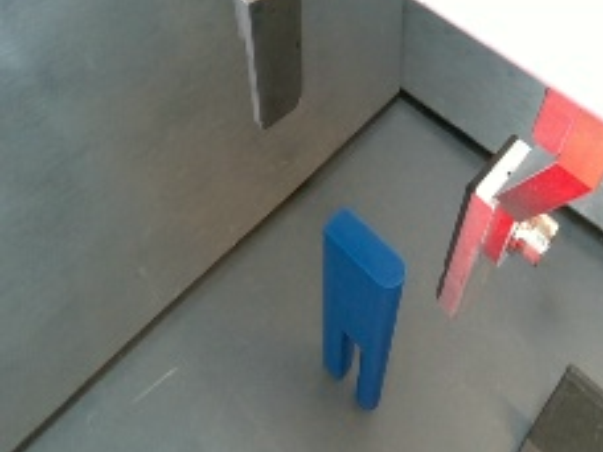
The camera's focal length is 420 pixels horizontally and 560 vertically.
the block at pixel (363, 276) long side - 10 cm
